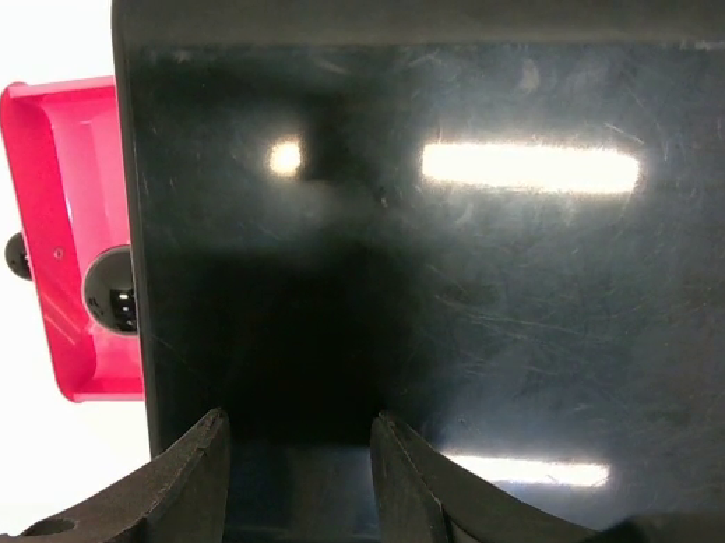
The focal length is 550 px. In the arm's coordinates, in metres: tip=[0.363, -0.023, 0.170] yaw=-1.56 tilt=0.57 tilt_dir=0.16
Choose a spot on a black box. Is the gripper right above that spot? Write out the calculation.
Black box: pixel (412, 279)
Spot straight below the gripper: (301, 417)
Offset right in the picture ≈ 0.028 m
Offset up in the picture ≈ 0.039 m
Picture right, in the arm's axes = (cos(yaw), sin(yaw)) = (cos(-1.56), sin(-1.56)) = (0.011, -1.000)
Picture up, in the arm's axes = (-sin(yaw), cos(yaw)) = (1.000, 0.011)
Move = offset right * picture right + offset up * picture up = 0.028 * (0.011, -1.000) + 0.039 * (1.000, 0.011) = (0.039, -0.028) m
Target = tip + move = (0.363, -0.023) + (0.039, -0.028) = (0.402, -0.051) m
Distance to move = sqrt(0.039^2 + (-0.028)^2) = 0.048 m
Lined up (within 0.02 m)? 0.048 >= 0.02, so no
